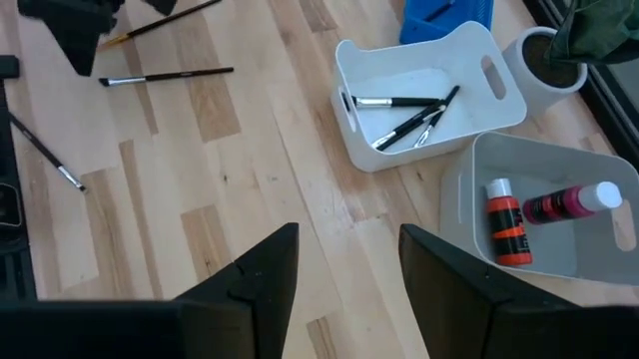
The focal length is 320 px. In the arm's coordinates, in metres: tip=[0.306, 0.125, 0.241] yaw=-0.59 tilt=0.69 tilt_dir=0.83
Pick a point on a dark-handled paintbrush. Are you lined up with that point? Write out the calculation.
Dark-handled paintbrush: at (107, 81)
Going straight down, the gripper lands at: (300, 273)
Gap right in the picture ≈ -0.232 m
Gap up in the picture ≈ 0.214 m
Picture right, in the arm's axes = (cos(yaw), sin(yaw)) = (cos(-0.59), sin(-0.59)) = (0.831, -0.556)
Picture up, in the arm's axes = (-sin(yaw), cos(yaw)) = (0.556, 0.831)
Move = gap right × picture right + gap up × picture up = -0.232 × (0.831, -0.556) + 0.214 × (0.556, 0.831) = (-0.074, 0.307) m
Goal = tip + move = (0.306, 0.125) + (-0.074, 0.307) = (0.232, 0.432) m
Length of the move = √((-0.074)² + 0.307²) = 0.316 m
Lined up (within 0.02 m)? 0.316 ≥ 0.02, so no
